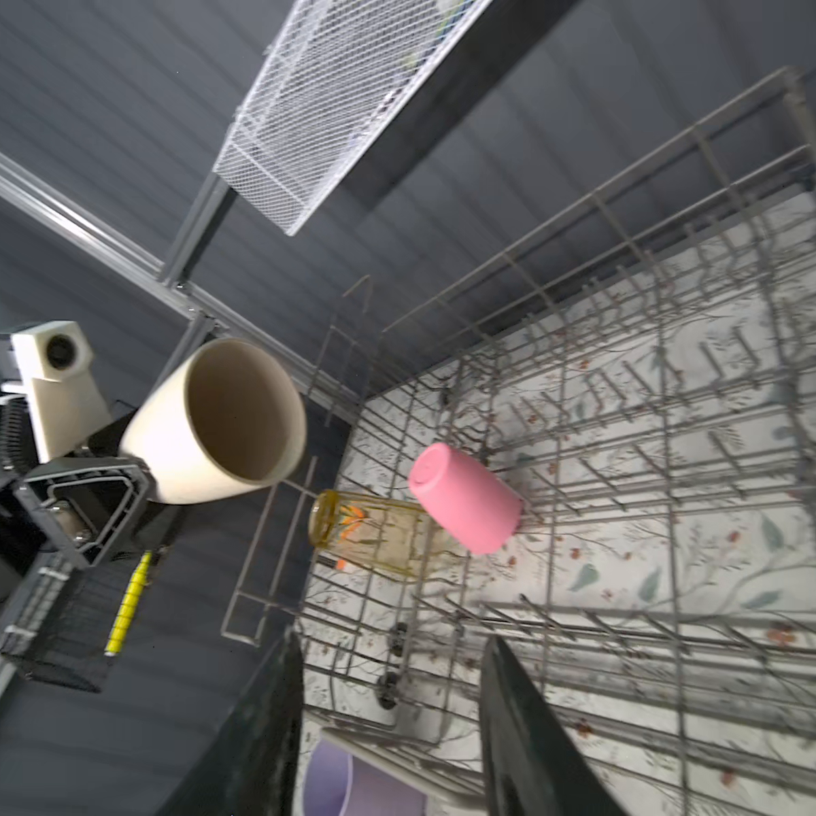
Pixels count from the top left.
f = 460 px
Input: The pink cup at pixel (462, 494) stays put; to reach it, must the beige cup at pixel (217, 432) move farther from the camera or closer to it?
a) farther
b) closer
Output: a
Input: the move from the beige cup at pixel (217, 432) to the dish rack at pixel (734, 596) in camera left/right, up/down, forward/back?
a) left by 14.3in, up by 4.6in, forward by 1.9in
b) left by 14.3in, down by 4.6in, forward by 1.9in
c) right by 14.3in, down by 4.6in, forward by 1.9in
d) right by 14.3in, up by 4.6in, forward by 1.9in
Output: c
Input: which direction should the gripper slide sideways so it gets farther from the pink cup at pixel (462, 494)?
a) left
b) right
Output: a
